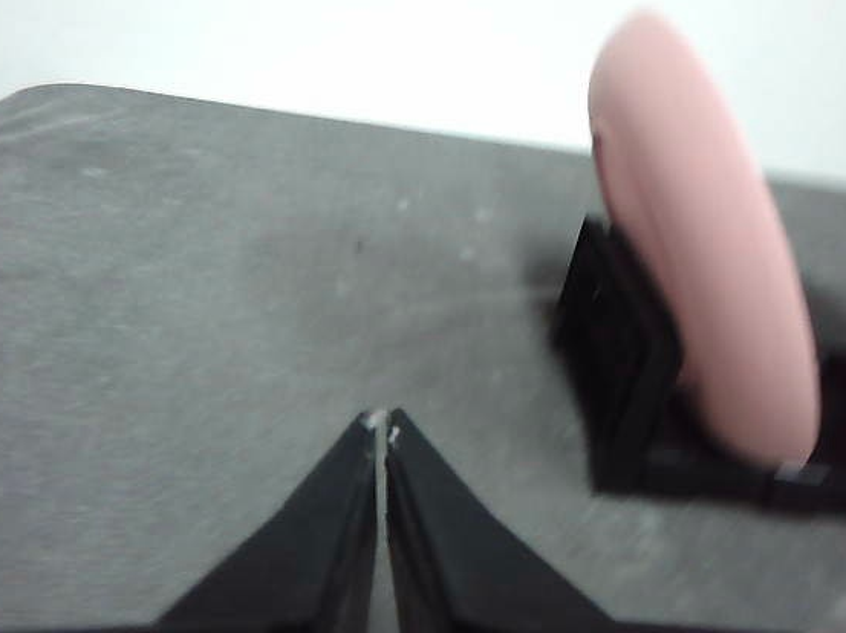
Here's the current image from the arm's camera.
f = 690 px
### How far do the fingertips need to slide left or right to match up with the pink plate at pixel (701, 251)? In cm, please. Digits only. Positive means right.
+10.6

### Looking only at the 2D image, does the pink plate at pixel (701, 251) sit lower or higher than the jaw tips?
higher

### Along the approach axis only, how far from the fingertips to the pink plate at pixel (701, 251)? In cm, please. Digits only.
11.5

